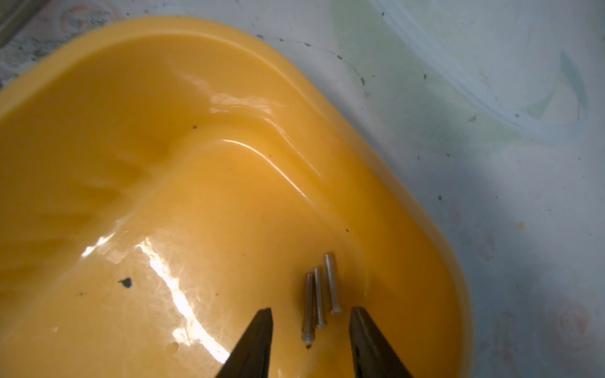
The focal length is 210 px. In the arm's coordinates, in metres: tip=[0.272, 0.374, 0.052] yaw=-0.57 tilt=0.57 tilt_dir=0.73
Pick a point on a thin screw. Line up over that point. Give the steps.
Thin screw: pixel (328, 257)
Spot straight below the gripper: (297, 291)
Gap right in the image: about 0.019 m
Gap up in the image: about 0.018 m
Image right, in the arm's axes = (cos(yaw), sin(yaw)) = (cos(-0.57), sin(-0.57)) = (0.842, -0.540)
Image up, in the arm's axes = (-sin(yaw), cos(yaw)) = (0.540, 0.842)
Move = gap right * image right + gap up * image up = 0.019 * (0.842, -0.540) + 0.018 * (0.540, 0.842) = (0.026, 0.005) m
Target = tip + move = (0.272, 0.374) + (0.026, 0.005) = (0.298, 0.379) m
Length of the move = sqrt(0.026^2 + 0.005^2) = 0.026 m
Already lined up (within 0.02 m)? 0.026 >= 0.02, so no
